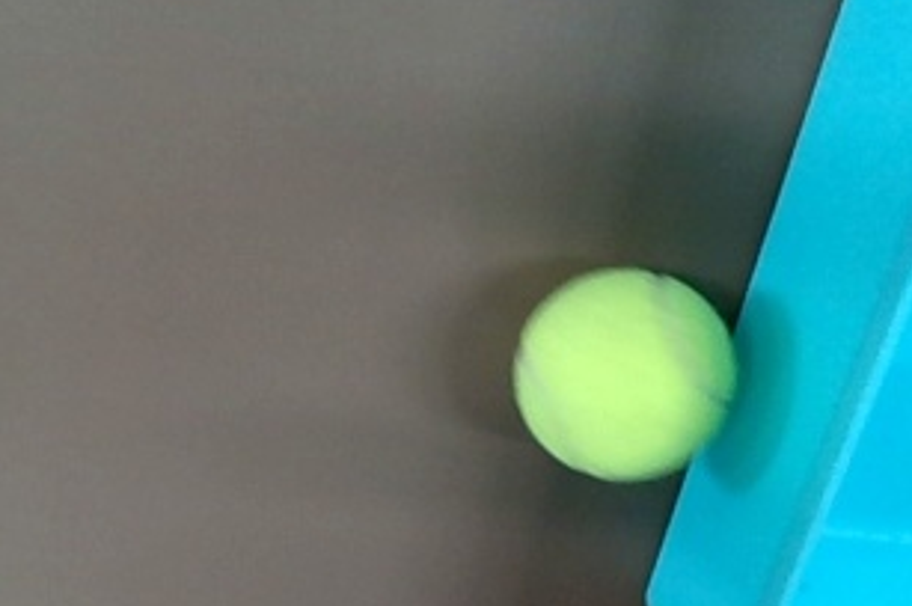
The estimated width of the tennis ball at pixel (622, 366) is 6.9 centimeters.
